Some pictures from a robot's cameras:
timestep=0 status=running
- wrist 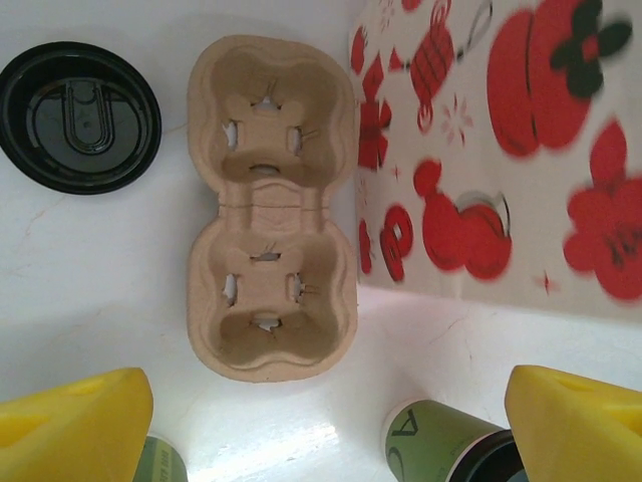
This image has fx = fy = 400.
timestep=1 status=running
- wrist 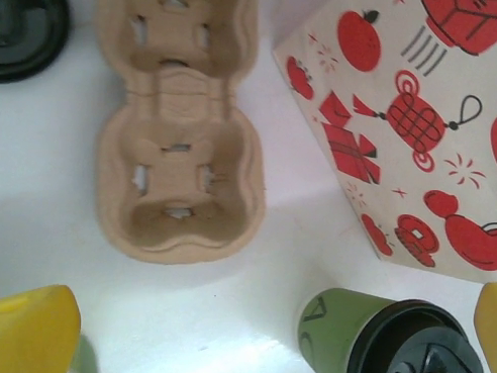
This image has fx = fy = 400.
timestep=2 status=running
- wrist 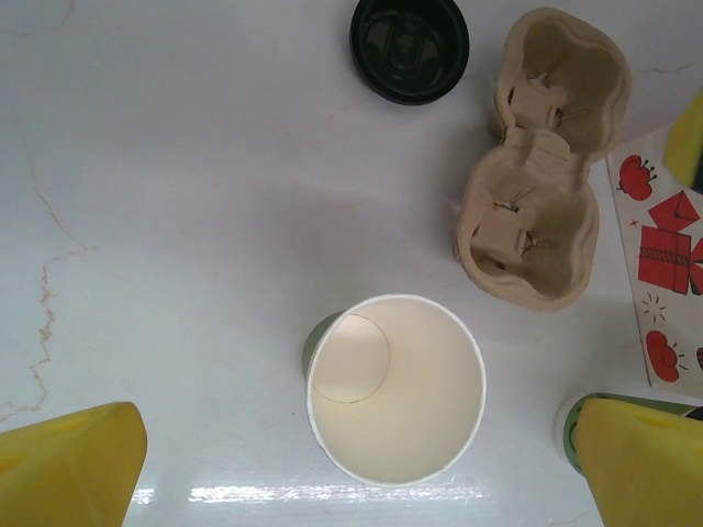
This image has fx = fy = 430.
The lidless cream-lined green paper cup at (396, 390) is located 20 centimeters from the end effector's fingertips.
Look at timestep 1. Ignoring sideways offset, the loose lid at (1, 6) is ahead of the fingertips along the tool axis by 20 centimeters.
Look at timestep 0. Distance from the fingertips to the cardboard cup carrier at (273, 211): 16 centimeters.
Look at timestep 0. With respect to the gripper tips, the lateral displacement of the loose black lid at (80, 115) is 16 centimeters to the left.
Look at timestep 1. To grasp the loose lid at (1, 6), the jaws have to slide left.
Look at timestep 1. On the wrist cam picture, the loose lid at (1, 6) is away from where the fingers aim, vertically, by 5 centimeters up.
